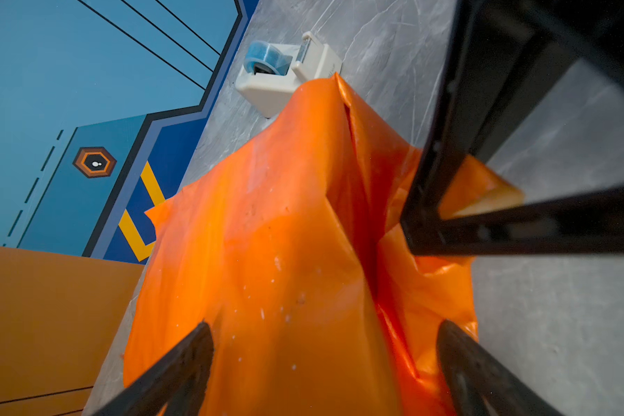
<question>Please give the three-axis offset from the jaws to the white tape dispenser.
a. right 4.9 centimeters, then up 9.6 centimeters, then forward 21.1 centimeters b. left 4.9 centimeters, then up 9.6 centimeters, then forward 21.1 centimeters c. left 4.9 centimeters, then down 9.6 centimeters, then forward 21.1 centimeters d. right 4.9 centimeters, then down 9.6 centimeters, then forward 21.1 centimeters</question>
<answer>b</answer>
